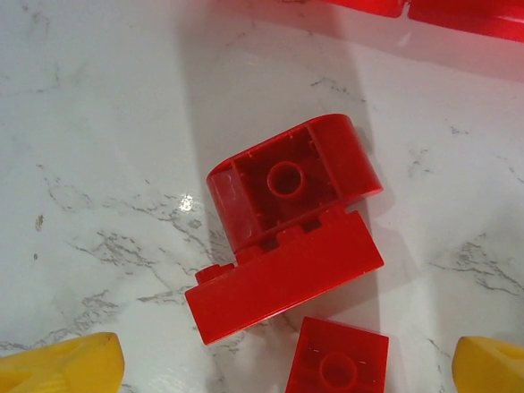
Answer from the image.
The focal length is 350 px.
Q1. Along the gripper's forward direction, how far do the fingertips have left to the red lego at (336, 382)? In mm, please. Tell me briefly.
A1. About 16 mm.

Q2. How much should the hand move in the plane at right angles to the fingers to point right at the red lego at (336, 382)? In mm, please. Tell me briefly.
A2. I'd say 17 mm right and 30 mm down.

